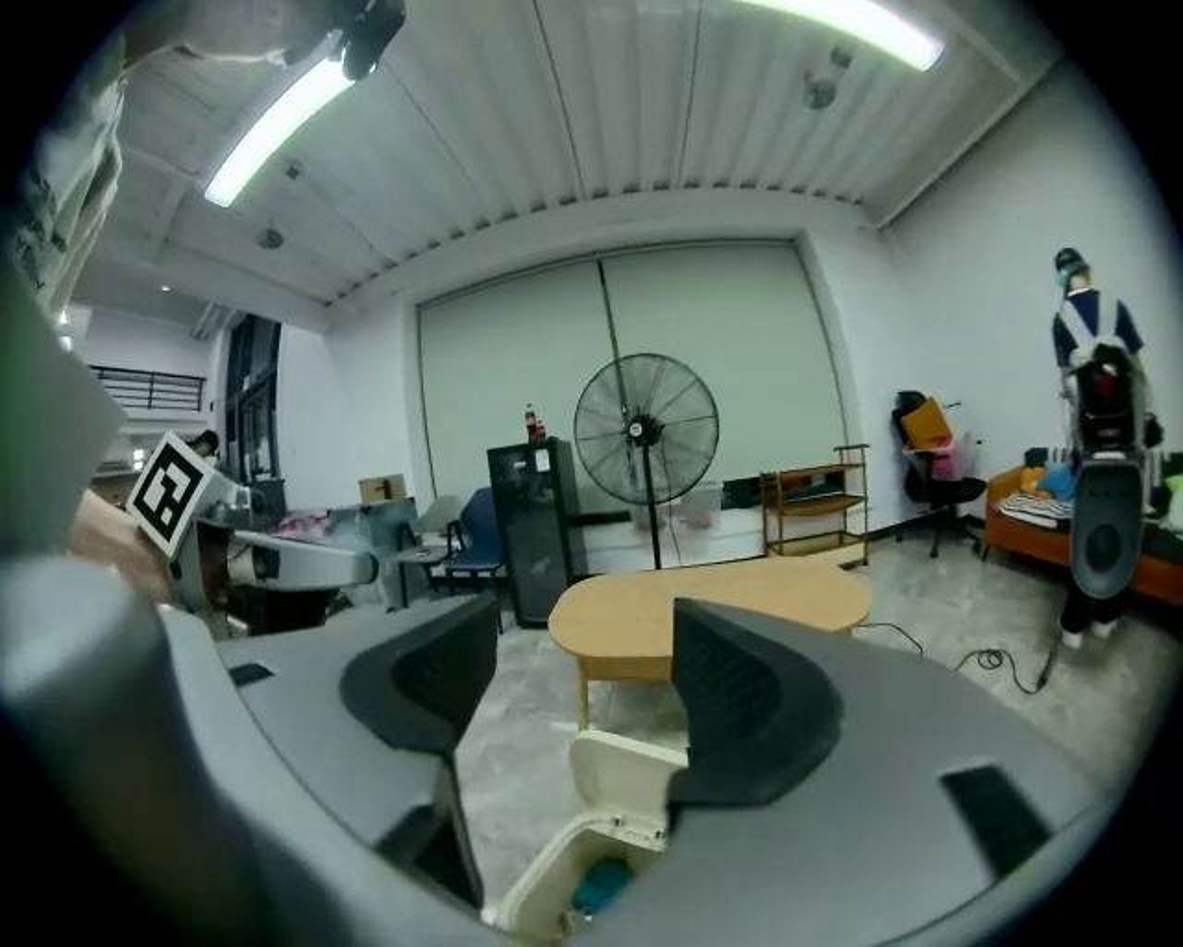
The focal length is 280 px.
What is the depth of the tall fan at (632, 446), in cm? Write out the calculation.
Physical size ≈ 71.7 cm
Edge pixels: (576, 420), (699, 479)
Apparent size = √((699 - 576)² + (479 - 420)²) = 136 px
Depth = focal length × physical size / apparent size = 280 × 71.7 / 136 = 147.6 cm
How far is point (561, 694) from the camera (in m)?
0.965
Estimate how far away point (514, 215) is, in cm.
176.2
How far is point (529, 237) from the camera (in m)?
1.797
